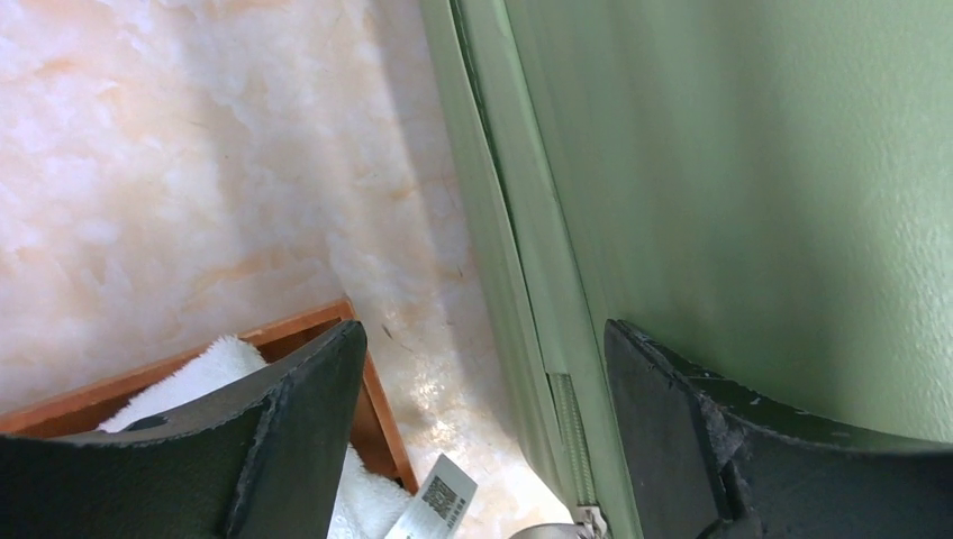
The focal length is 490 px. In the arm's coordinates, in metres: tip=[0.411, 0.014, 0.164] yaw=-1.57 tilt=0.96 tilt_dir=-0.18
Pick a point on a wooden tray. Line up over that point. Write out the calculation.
Wooden tray: pixel (67, 414)
Spot straight below the gripper: (423, 317)
Gap right in the picture ≈ -0.155 m
Gap up in the picture ≈ -0.039 m
Picture right, in the arm's axes = (cos(yaw), sin(yaw)) = (cos(-1.57), sin(-1.57)) = (0.001, -1.000)
Picture up, in the arm's axes = (-sin(yaw), cos(yaw)) = (1.000, 0.001)
Move = gap right × picture right + gap up × picture up = -0.155 × (0.001, -1.000) + (-0.039) × (1.000, 0.001) = (-0.039, 0.155) m
Target = tip + move = (0.411, 0.014) + (-0.039, 0.155) = (0.372, 0.169) m
Length of the move = √((-0.039)² + 0.155²) = 0.160 m
Already lined up (within 0.02 m)? 0.160 ≥ 0.02, so no
